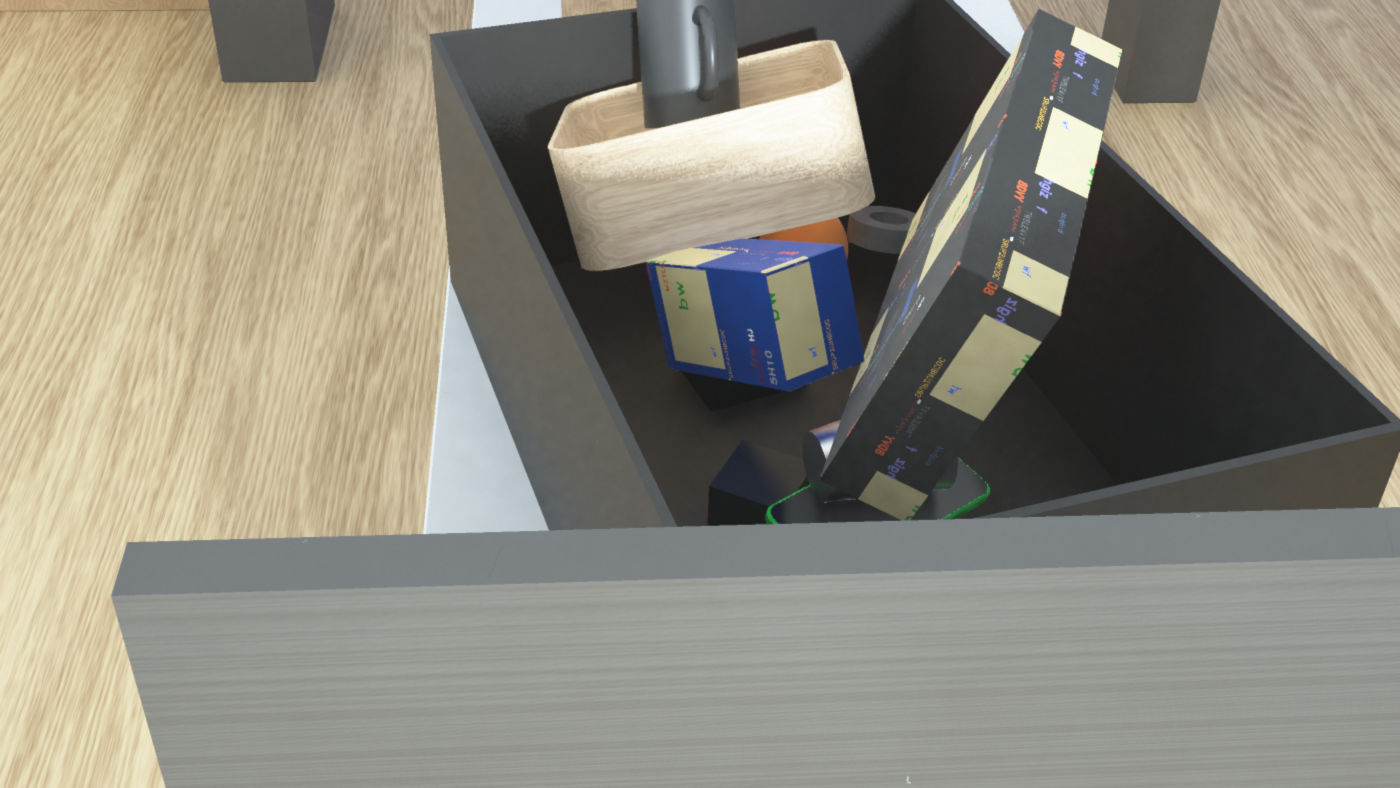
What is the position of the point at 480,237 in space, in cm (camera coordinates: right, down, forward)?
(-15.5, -11.0, 114.1)

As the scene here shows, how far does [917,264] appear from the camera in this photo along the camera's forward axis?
977 millimetres

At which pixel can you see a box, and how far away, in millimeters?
[978,270], 813 millimeters

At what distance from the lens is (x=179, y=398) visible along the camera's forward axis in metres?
2.283

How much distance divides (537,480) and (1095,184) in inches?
16.90

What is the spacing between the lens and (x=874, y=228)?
1.264 metres

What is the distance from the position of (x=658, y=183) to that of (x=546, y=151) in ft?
0.784

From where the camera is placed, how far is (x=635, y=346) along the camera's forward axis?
4.127 feet

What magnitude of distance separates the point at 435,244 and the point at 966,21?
59.63 inches

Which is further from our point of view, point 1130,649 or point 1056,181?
point 1056,181

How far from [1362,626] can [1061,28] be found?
1.981ft

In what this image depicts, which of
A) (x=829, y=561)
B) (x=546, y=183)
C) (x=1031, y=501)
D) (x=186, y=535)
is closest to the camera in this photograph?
(x=829, y=561)

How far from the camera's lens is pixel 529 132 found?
49.59 inches

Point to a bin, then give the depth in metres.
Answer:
(713, 162), 1.056 metres

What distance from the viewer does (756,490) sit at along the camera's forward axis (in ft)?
3.447

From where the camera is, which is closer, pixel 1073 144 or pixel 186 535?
pixel 1073 144

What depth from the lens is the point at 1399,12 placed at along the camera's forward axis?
3.389 meters

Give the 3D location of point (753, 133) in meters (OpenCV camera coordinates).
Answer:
(0.035, -0.169, 1.049)

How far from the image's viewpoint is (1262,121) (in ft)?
9.847
